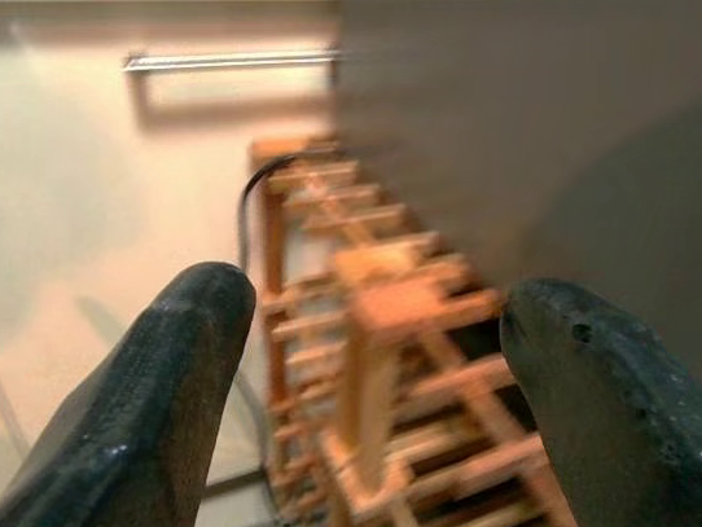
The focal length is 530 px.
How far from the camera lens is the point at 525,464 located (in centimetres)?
24.5

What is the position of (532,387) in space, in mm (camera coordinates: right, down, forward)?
(32, 22, 92)

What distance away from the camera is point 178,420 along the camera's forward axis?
6.3 cm

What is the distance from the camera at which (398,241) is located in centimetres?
36.1

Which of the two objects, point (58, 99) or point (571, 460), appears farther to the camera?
point (58, 99)

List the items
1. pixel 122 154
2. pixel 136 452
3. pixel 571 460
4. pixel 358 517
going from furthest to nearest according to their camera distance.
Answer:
pixel 122 154 > pixel 358 517 > pixel 571 460 > pixel 136 452

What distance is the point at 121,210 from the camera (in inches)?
18.87

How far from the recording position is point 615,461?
2.68 inches

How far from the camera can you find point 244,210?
51.4 cm

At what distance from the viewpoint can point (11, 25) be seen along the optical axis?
37.4 centimetres

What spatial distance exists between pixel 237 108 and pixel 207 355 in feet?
1.440

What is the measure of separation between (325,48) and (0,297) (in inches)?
15.17

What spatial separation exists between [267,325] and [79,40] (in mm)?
336

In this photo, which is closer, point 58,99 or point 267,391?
point 58,99

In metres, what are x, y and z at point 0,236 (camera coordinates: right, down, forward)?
(-0.313, -0.024, 0.449)

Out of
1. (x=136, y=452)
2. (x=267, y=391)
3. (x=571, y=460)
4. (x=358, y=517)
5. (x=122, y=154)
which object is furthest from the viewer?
(x=267, y=391)

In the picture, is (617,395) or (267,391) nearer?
(617,395)

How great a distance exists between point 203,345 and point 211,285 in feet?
0.051

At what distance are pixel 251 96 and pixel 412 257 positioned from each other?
236 millimetres

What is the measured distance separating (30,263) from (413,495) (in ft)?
1.294

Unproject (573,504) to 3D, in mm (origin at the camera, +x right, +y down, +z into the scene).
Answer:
(34, 37, 82)

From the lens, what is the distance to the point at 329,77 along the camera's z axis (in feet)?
1.607

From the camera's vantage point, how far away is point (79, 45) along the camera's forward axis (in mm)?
398
